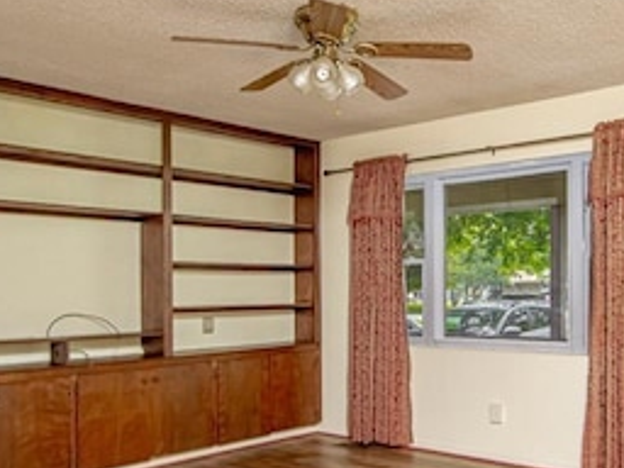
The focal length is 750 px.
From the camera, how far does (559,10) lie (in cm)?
325

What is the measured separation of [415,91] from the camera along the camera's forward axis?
4.66m

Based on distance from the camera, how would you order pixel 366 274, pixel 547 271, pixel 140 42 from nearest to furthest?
1. pixel 140 42
2. pixel 547 271
3. pixel 366 274

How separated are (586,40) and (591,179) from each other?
108 centimetres

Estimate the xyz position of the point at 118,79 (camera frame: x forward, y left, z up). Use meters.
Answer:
(4.66, 1.10, 0.89)

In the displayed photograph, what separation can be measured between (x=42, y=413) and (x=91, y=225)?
4.32 ft

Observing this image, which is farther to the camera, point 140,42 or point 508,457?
point 508,457

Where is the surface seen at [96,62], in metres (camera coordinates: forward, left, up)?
(4.32, 1.13, 0.91)

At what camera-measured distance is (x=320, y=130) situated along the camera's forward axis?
234 inches

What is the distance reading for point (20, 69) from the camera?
452 cm

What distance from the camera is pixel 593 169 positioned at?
441 centimetres

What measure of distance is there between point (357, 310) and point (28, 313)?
224cm

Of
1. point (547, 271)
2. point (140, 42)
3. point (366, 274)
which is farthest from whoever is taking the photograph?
point (366, 274)

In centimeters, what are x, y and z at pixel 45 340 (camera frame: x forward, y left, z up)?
(488, 162, -67)

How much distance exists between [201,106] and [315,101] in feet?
2.68

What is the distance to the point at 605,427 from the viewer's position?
13.9ft

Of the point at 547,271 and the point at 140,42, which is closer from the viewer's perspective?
the point at 140,42

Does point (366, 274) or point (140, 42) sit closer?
point (140, 42)

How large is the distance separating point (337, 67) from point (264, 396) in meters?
3.22

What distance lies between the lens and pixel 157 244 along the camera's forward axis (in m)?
5.39

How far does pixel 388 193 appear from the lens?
5.58m

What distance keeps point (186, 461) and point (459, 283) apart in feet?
7.49

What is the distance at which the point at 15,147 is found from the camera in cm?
485
